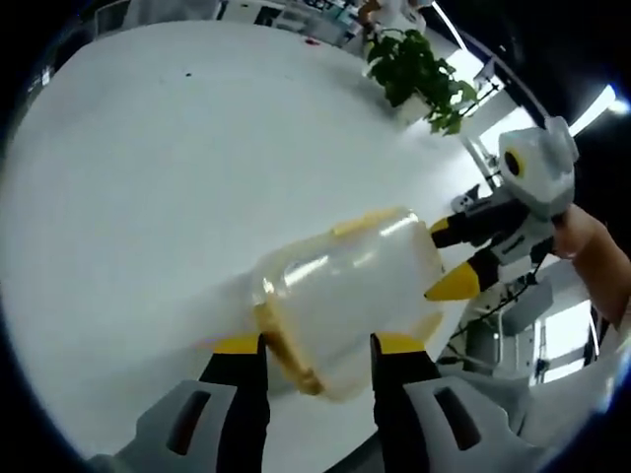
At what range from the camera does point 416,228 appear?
0.194 meters

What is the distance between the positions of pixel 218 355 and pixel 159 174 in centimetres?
18.5

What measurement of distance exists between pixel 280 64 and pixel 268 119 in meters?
0.262

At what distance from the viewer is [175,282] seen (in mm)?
139

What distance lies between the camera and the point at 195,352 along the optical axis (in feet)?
0.411

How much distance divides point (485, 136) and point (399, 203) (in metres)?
5.308

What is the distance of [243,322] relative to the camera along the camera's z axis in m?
0.156

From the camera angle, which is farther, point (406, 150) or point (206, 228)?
point (406, 150)

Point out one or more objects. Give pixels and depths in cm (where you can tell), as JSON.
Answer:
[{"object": "clear plastic food container", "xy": [345, 286]}, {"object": "potted green plant", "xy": [419, 63]}, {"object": "white table", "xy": [149, 176], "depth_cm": 15.2}]

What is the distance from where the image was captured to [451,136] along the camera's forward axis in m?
1.078

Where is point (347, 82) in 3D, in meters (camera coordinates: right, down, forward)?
(0.080, -0.463, 0.500)

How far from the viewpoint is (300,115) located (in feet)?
0.998

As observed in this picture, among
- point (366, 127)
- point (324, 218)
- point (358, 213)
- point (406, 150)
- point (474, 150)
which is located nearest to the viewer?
point (324, 218)

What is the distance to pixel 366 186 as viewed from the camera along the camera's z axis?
309mm

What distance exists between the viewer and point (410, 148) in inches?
19.33

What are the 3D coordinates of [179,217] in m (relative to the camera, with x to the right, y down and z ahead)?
(-0.129, -0.018, 0.159)

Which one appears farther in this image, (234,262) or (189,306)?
(234,262)

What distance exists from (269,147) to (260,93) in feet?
0.458
